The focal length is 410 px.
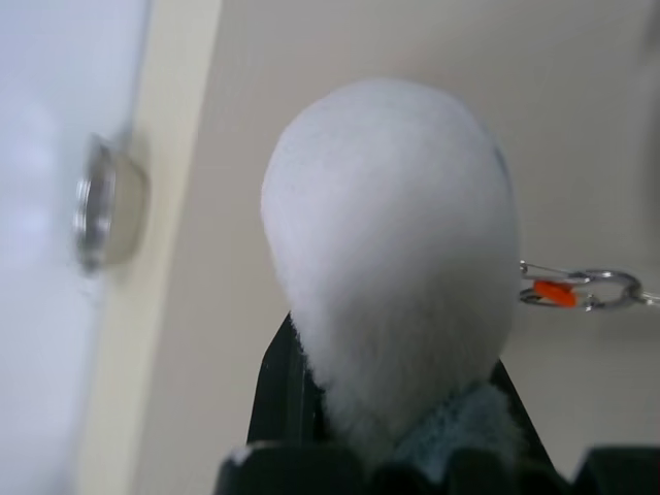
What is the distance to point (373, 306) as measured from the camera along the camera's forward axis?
0.06 metres

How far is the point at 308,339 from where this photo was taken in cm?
6.3

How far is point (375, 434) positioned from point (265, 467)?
2.0 centimetres

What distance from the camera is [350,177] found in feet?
0.20

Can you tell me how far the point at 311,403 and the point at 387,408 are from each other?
1.1 cm

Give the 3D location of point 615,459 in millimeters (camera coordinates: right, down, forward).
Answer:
(32, 24, 45)

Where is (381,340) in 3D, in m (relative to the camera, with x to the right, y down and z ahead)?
(0.007, 0.014, 0.059)

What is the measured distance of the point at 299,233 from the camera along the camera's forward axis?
0.210 feet

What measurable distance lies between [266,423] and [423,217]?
37 mm

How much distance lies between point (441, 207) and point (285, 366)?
34 mm

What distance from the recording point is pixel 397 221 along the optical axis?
0.195ft

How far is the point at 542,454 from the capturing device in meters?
0.06

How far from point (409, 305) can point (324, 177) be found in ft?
0.08

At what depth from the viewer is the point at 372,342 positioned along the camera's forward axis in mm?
60

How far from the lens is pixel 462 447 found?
0.06 meters

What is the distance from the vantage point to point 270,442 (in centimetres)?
5.6

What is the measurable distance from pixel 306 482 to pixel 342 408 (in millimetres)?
16

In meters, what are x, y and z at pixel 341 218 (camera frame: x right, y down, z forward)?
(0.002, -0.005, 0.062)
